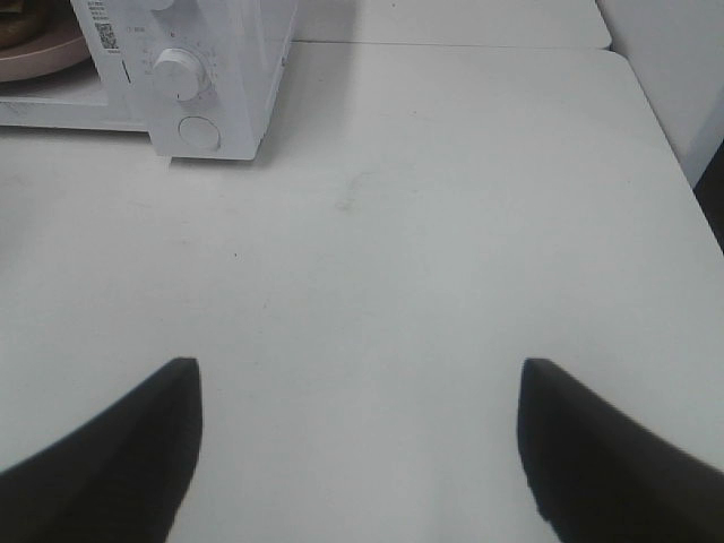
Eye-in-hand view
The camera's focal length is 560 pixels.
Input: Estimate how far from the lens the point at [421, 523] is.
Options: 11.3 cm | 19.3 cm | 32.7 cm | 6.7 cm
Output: 32.7 cm
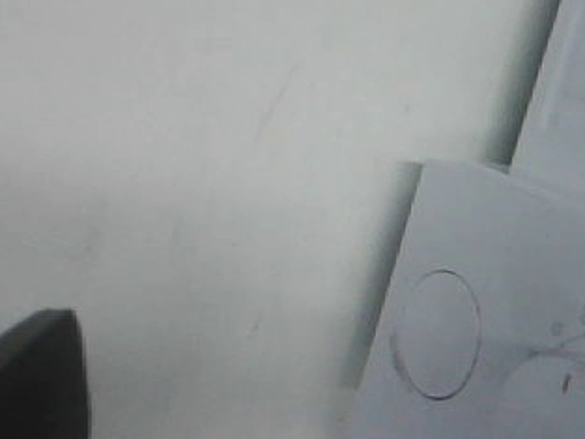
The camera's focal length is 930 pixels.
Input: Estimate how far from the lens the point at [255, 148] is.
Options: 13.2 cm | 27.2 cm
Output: 27.2 cm
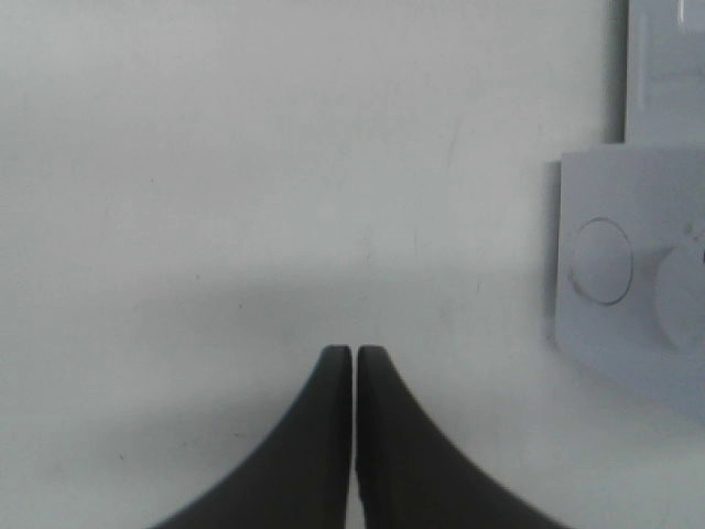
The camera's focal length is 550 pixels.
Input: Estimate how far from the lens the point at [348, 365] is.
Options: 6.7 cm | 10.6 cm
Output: 10.6 cm
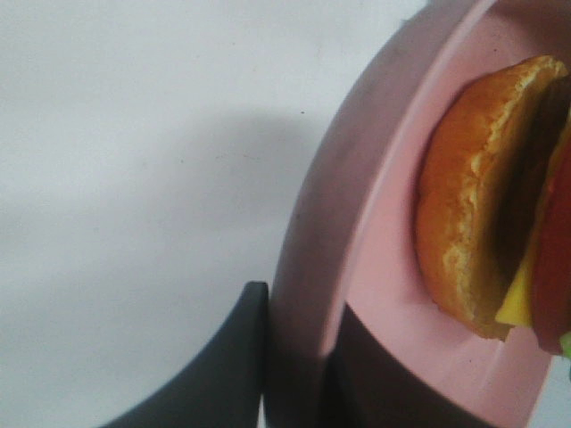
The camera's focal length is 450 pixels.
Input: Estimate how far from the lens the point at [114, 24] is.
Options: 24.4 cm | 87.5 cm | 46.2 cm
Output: 24.4 cm
